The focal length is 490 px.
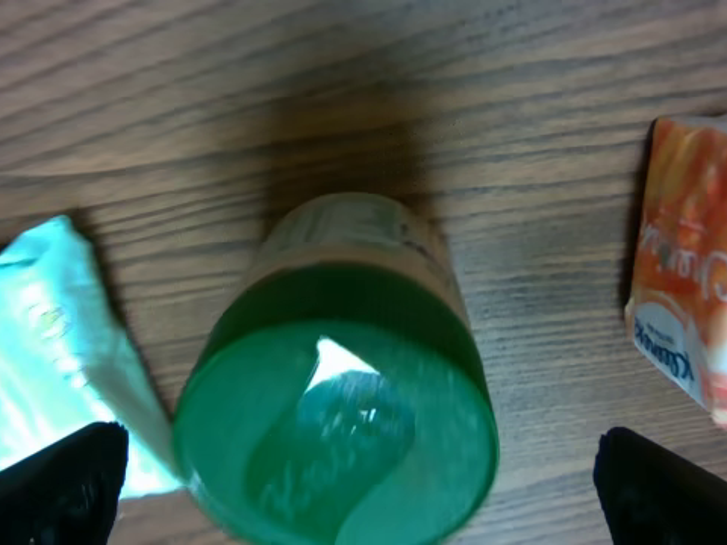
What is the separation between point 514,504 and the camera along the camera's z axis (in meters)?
0.216

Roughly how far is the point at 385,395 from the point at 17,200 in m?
0.151

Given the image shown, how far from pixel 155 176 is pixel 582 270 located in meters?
0.147

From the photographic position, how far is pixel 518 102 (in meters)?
0.147

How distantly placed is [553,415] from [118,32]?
202mm

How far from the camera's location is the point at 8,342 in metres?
0.161

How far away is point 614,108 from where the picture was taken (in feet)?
0.480

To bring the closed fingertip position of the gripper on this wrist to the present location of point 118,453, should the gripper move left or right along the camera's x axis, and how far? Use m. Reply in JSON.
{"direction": "left", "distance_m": 0.047}

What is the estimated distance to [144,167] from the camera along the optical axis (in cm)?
16.0

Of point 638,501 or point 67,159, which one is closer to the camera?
point 638,501

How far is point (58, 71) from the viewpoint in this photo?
14.8cm

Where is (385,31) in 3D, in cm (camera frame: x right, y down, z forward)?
(0.6, -6.9, 14.0)

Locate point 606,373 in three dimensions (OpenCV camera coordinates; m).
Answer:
(0.092, 0.038, 0.186)

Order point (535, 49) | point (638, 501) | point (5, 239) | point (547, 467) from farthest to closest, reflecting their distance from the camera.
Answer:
point (547, 467), point (5, 239), point (535, 49), point (638, 501)

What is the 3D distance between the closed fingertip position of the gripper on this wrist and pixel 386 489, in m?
0.012

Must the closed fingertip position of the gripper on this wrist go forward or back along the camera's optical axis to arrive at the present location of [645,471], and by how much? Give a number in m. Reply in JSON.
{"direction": "back", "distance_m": 0.017}

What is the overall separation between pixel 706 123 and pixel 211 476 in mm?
149

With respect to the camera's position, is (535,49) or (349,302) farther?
(535,49)

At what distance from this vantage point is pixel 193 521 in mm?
229

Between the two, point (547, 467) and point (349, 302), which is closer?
point (349, 302)

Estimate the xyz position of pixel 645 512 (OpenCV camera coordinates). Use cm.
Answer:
(4.6, 3.9, 7.9)

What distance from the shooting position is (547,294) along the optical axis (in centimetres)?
17.3

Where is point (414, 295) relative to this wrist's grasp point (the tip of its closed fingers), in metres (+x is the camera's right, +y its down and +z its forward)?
(0.010, -0.030, 0.003)

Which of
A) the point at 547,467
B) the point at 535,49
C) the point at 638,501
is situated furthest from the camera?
the point at 547,467

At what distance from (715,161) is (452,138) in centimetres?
6.9

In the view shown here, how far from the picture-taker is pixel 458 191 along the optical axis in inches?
6.26

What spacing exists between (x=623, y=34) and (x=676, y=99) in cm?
2.6
